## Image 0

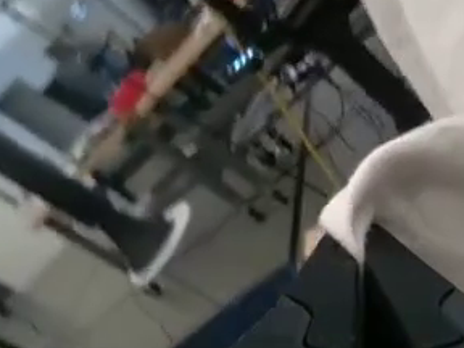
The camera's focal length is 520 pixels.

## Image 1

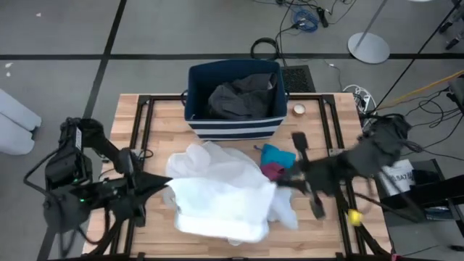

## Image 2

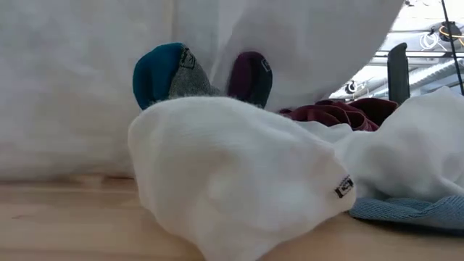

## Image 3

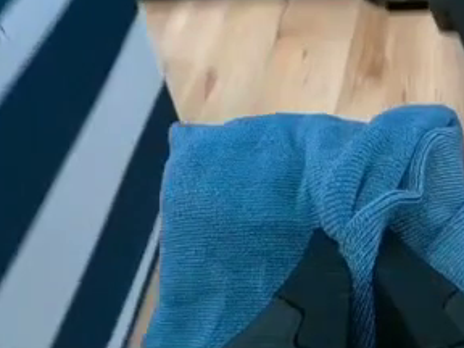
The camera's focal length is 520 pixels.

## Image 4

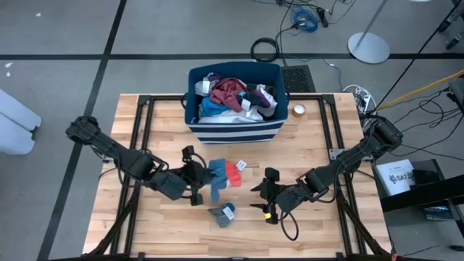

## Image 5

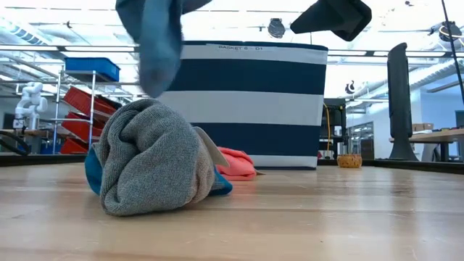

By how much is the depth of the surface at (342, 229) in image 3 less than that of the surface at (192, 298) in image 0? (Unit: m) 3.3 metres
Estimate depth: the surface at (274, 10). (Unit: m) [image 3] 0.6 metres
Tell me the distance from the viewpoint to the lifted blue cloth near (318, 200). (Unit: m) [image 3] 0.1 metres
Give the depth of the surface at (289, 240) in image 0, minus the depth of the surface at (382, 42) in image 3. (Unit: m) 2.4 metres
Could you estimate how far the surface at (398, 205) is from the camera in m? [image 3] 0.1 metres
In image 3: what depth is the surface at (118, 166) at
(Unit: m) 0.4 metres
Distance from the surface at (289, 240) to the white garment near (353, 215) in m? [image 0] 2.9 metres
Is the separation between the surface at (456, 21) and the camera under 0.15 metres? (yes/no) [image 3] No
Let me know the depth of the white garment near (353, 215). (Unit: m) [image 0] 0.1 metres
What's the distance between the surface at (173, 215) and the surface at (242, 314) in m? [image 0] 1.7 metres
